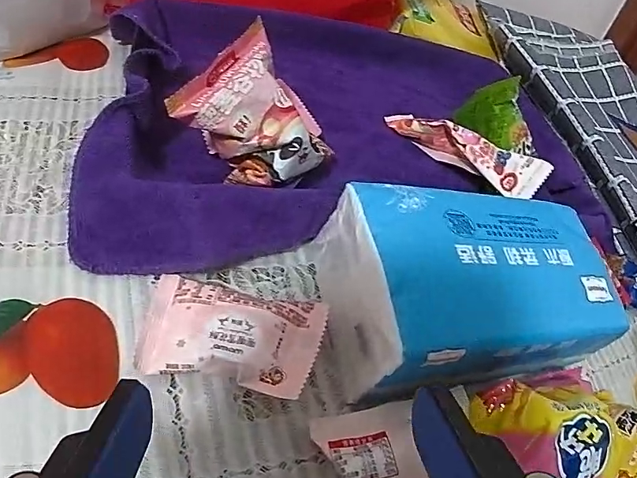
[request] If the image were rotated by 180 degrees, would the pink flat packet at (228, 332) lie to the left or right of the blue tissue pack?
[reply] right
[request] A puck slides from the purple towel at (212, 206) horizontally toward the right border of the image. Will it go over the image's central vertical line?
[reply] yes
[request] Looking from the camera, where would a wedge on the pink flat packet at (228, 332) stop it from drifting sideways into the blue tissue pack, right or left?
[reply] right
